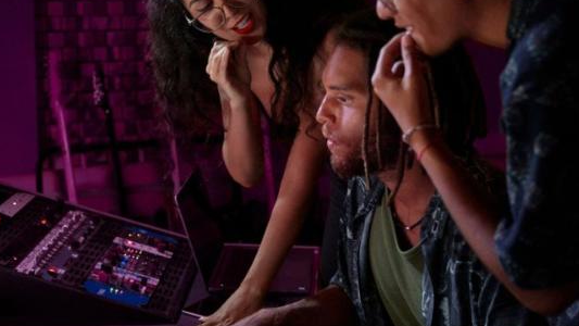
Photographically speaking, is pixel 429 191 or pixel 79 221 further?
pixel 79 221

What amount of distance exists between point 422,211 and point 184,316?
519 millimetres

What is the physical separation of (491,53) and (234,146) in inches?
124

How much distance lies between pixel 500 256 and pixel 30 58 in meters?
3.66

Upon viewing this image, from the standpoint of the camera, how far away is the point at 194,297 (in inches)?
69.8

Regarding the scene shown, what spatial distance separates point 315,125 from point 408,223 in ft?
1.46

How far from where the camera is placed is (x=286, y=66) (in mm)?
2007

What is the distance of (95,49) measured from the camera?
4337 millimetres

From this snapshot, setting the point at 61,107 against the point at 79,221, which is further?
the point at 61,107

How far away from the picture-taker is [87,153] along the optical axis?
4427mm

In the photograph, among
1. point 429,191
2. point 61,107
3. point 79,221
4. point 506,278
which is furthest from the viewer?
point 61,107

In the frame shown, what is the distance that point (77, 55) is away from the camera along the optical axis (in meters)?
4.31

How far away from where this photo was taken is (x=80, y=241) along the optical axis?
1.78 m

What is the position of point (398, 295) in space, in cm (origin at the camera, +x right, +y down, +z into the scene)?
(21, 26, 162)

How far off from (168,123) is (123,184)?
217 centimetres

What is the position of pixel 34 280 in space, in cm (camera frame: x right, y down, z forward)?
(-48, 22, 155)

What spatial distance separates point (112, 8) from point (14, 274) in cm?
299

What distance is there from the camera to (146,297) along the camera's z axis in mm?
1666

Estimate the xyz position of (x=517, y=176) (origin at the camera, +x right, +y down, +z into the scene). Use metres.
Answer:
(0.26, 0.02, 0.95)

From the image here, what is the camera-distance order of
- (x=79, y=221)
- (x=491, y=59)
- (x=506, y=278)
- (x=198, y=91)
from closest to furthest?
(x=506, y=278)
(x=79, y=221)
(x=198, y=91)
(x=491, y=59)

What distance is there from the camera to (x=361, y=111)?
166 cm

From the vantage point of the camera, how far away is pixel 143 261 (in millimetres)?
1811
